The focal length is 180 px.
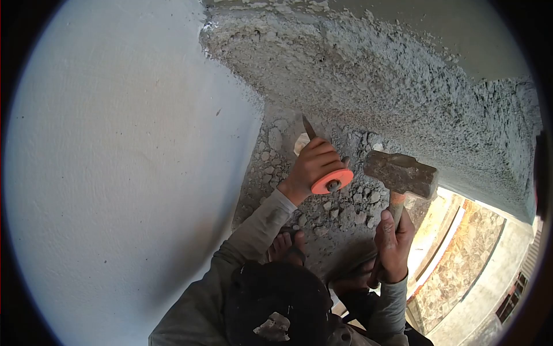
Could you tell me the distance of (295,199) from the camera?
34.8 cm

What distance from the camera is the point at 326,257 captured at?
500 millimetres

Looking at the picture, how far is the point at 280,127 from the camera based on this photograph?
0.430 meters

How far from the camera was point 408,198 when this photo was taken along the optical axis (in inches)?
119.63

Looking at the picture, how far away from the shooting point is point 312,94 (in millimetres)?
243

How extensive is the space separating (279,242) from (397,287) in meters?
0.328

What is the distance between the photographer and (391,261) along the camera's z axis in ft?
0.742

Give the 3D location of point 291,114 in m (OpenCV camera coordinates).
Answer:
(0.037, -0.150, 0.419)

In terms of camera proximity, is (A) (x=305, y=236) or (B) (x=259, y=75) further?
(A) (x=305, y=236)

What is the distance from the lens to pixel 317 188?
0.963 ft

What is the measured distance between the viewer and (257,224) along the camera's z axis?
351mm

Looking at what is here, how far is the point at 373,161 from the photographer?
231 mm

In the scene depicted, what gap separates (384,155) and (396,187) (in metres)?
0.050

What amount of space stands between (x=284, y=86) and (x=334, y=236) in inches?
16.90

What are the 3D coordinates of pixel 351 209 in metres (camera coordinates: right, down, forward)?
(0.204, 0.093, 0.447)

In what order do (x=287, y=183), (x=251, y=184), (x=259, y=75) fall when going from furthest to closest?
(x=251, y=184)
(x=287, y=183)
(x=259, y=75)

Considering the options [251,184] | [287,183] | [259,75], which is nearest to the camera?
[259,75]

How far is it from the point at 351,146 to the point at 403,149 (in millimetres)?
173

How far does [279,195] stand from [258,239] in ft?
0.318

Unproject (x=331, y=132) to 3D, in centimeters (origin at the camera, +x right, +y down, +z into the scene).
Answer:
(14.1, -10.9, 43.2)

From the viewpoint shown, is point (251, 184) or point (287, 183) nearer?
point (287, 183)

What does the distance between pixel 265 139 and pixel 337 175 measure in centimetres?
21.9

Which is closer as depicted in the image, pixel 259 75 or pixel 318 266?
pixel 259 75
